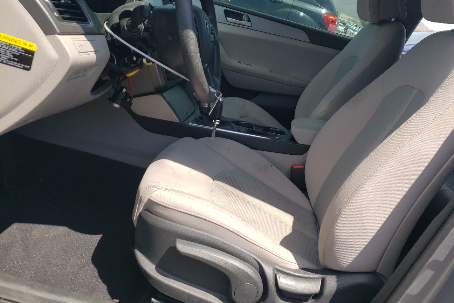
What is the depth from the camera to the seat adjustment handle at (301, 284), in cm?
100.1
